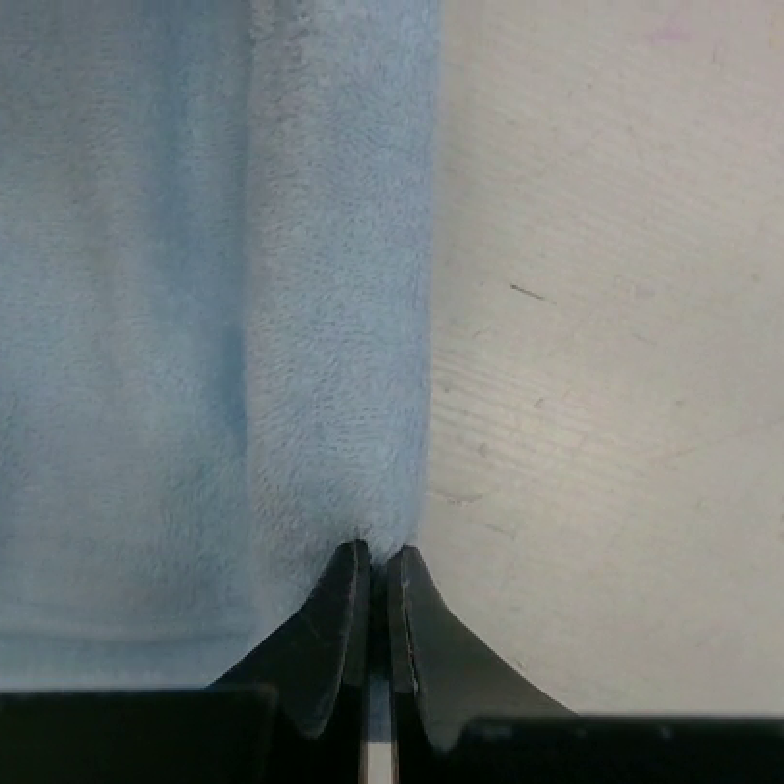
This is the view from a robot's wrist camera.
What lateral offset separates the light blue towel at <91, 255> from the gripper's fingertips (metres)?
Around 0.070 metres to the left.

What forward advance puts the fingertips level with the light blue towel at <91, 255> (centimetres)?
Roughly 7.4 centimetres ahead of the tips.

